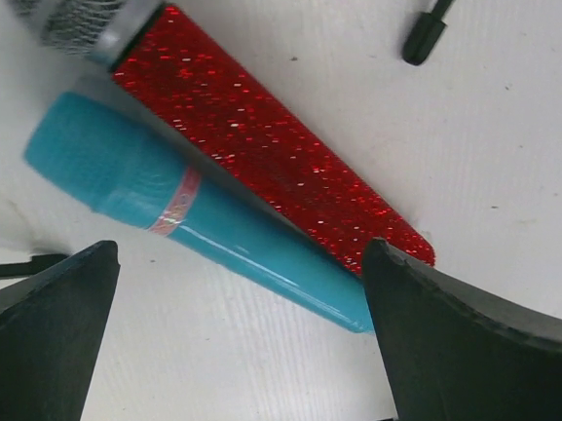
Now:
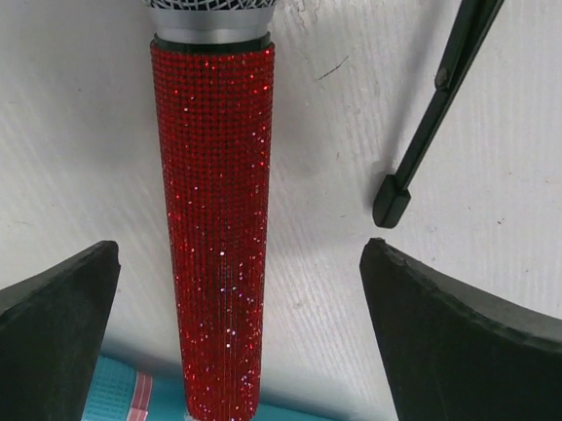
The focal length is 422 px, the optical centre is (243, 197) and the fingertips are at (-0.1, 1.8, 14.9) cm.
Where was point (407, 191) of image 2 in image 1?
[443, 22]
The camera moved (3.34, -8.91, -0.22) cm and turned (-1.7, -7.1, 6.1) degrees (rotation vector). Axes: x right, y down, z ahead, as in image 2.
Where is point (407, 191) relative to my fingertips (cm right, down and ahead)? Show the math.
In image 1: (443, 22)
Lens distortion: small
With the camera's turn undone = (443, 22) rotated by (1.7, 7.1, -6.1) degrees = (492, -30)
Disparity in y = -30 - 191 = -221 px
Pixels from centre = -30 - 197 = -227 px
Depth = (focal length · move down - pixels from centre · move ahead) / disparity = (422 · (-8.91) - (-227) · (-0.22)) / (-221) = (-3760.02 - 49.94) / (-221) = -3809.96 / (-221) = 17.2 cm
Right of the camera = (x - centre x) · depth / focal length = (407 - 243) · 17.2 / 422 = 6.7 cm
Down from the camera = (y - centre y) · depth / focal length = (191 - 197) · 17.2 / 422 = -0.2 cm
From the fingertips = (right, down, depth) - fingertips = (6.7, -0.2, 17.2) - (-0.1, 1.8, 14.9) = (6.8, -2.0, 2.3) cm
Would the fingertips close on that exact spot? no
